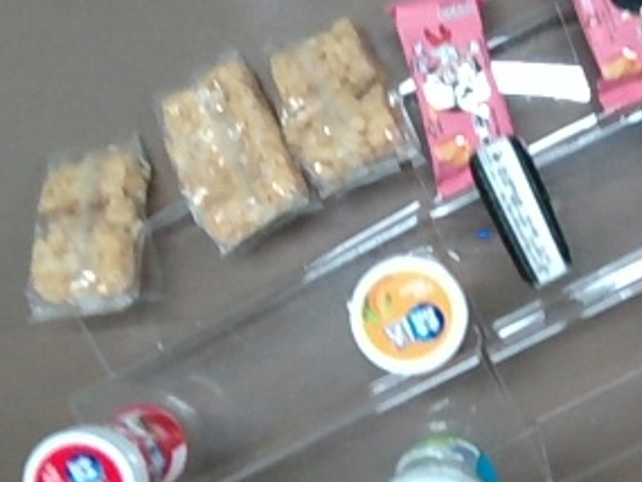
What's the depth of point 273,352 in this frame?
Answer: 23.3 in
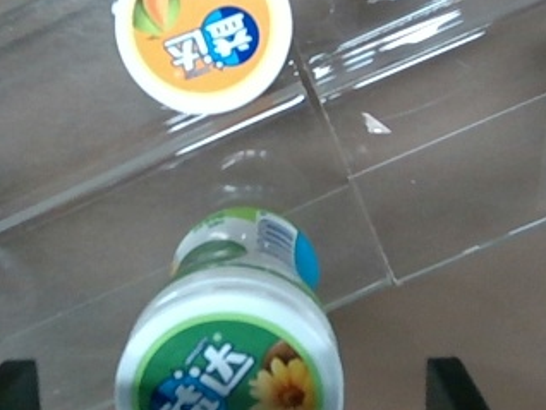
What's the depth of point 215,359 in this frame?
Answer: 6.3 in
